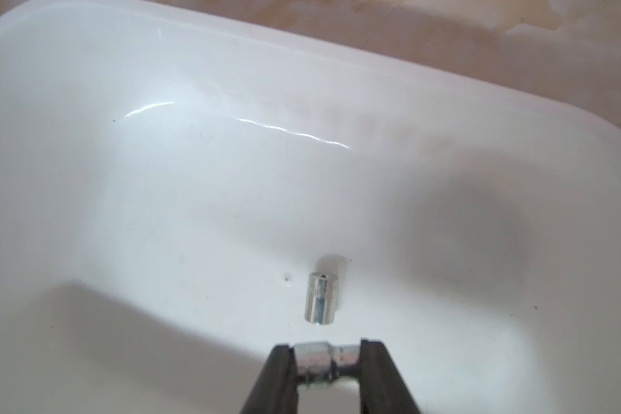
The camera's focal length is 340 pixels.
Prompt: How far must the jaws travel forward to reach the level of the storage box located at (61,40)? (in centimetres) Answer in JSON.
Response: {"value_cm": 7.9}

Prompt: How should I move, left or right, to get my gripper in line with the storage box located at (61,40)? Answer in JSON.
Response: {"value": "left"}

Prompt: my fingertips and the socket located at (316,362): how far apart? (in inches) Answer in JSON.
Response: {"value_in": 0.2}

